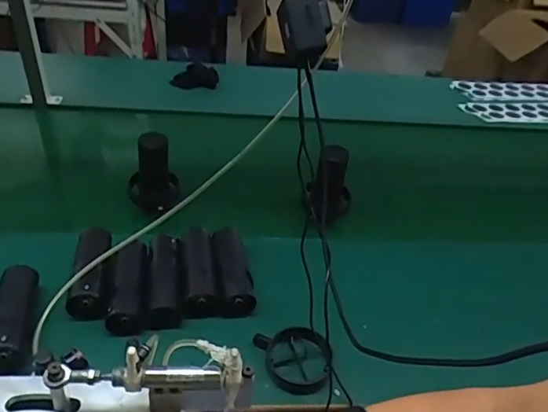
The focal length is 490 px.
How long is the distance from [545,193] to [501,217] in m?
0.16

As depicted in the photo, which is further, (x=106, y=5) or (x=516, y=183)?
(x=106, y=5)

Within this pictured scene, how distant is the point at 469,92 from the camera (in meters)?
1.56

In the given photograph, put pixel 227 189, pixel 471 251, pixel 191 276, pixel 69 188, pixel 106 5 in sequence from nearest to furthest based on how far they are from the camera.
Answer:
1. pixel 191 276
2. pixel 471 251
3. pixel 227 189
4. pixel 69 188
5. pixel 106 5

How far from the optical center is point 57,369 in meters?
0.47

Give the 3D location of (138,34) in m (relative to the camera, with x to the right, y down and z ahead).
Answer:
(-0.570, -0.718, 2.068)

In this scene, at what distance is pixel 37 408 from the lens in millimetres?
502

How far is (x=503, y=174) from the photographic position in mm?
1159

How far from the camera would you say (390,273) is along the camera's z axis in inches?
39.38

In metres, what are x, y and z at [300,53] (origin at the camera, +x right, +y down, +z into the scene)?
(0.038, -0.218, 0.701)

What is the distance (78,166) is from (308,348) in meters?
0.90

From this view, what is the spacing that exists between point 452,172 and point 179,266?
2.125 ft

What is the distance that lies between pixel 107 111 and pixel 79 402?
4.741 ft

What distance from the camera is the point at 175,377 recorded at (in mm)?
486

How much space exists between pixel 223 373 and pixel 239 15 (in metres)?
2.52

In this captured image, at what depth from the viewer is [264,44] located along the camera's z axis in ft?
8.70

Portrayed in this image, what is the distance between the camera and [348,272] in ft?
3.29

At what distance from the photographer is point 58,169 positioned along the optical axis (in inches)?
53.79

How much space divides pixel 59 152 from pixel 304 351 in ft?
3.09

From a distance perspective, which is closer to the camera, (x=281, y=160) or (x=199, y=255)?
(x=199, y=255)

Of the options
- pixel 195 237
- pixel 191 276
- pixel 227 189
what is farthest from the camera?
pixel 227 189

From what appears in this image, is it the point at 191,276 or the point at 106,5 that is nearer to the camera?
the point at 191,276

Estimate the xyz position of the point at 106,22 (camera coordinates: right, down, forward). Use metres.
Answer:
(-0.705, -0.771, 2.067)
